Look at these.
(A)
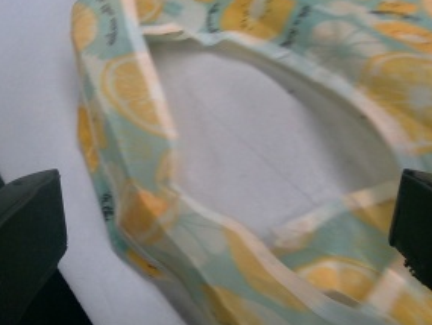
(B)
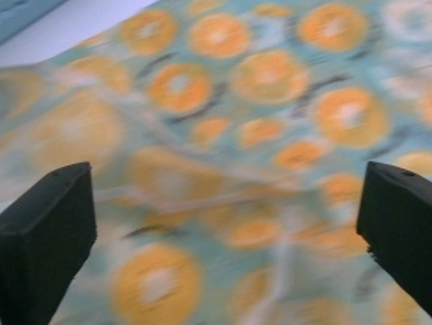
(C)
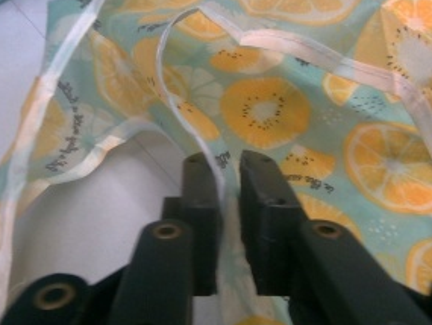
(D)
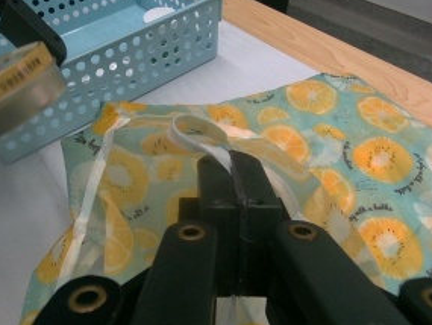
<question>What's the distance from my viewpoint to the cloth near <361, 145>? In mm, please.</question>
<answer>309 millimeters.</answer>
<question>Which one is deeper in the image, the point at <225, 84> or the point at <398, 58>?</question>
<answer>The point at <398, 58>.</answer>
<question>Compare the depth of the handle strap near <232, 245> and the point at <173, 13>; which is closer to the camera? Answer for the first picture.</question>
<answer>The handle strap near <232, 245>.</answer>
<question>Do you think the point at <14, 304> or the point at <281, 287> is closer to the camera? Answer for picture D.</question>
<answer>The point at <281, 287>.</answer>
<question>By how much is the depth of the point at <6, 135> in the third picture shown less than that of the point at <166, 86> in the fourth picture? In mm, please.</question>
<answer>197 millimeters.</answer>
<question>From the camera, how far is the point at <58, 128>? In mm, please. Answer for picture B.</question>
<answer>228 millimeters.</answer>
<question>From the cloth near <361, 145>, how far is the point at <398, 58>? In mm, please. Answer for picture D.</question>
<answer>1360 millimeters.</answer>
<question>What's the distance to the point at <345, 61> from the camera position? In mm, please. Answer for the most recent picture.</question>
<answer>427 millimeters.</answer>
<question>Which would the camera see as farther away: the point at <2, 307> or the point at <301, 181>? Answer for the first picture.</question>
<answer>The point at <301, 181>.</answer>
